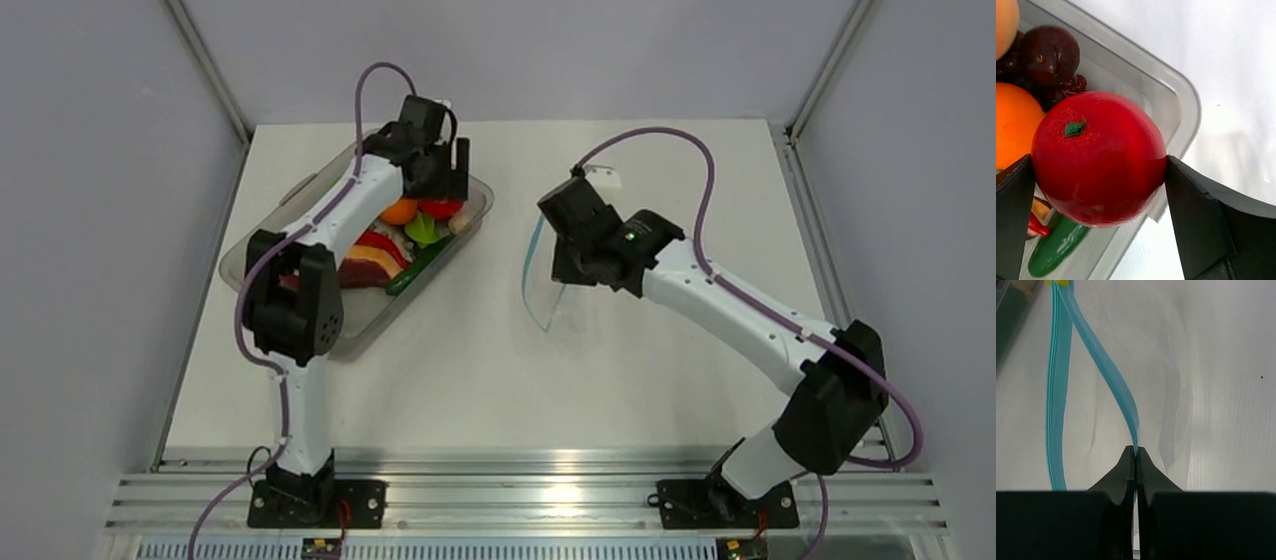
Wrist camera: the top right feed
Please work out how wide the red apple at pixel <1099, 166> is.

About 0.072 m

depth from camera for the long green vegetable at pixel <1058, 245>

About 0.261 m

If I'm looking through this camera, how far away is the red apple at pixel <1099, 166>?

About 0.112 m

